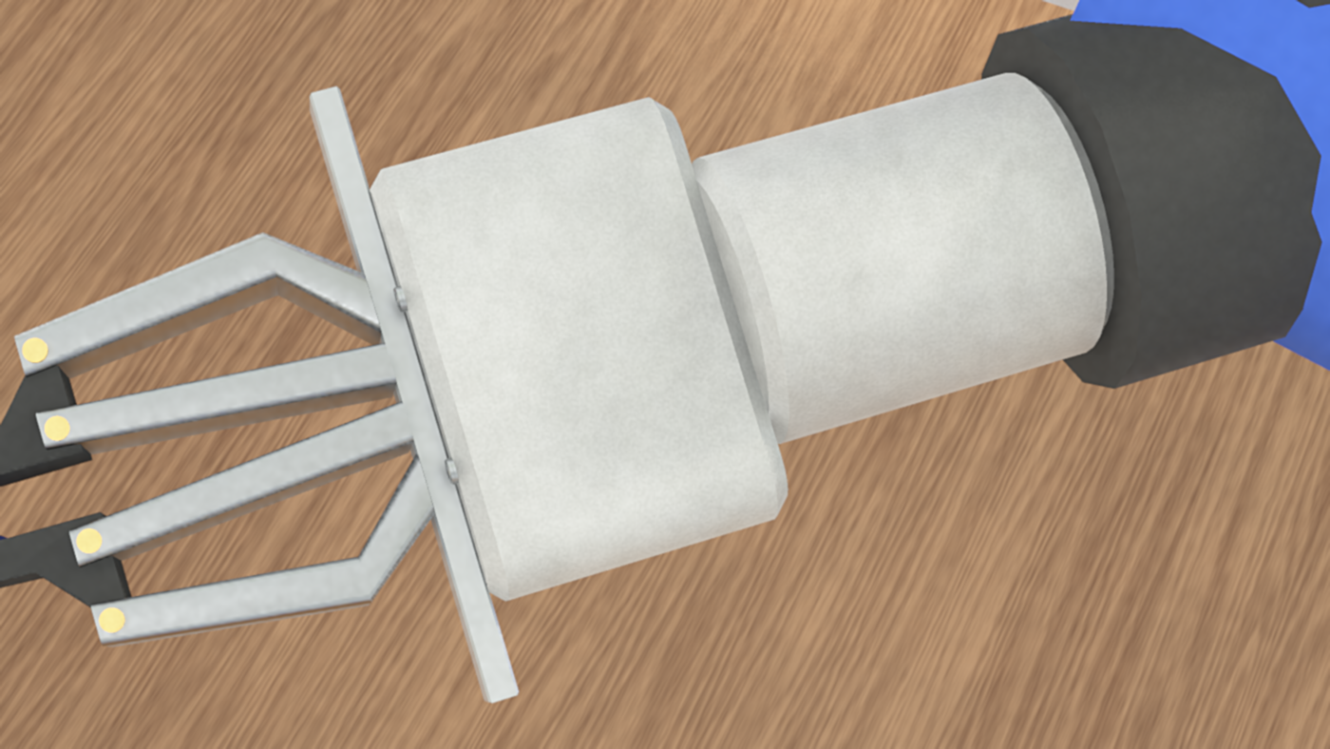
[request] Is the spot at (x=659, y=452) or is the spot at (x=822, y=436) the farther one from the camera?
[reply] the spot at (x=822, y=436)
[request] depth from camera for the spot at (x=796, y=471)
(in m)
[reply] around 1.38 m
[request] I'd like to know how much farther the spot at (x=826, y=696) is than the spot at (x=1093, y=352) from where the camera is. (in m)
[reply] around 0.82 m
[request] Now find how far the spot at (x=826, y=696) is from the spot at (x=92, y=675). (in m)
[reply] around 0.41 m
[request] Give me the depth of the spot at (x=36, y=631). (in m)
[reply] around 1.34 m
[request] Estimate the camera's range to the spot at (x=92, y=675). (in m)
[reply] around 1.32 m
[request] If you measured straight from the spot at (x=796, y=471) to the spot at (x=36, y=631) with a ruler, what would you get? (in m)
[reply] around 0.44 m
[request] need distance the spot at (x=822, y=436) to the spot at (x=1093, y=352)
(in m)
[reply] around 0.91 m
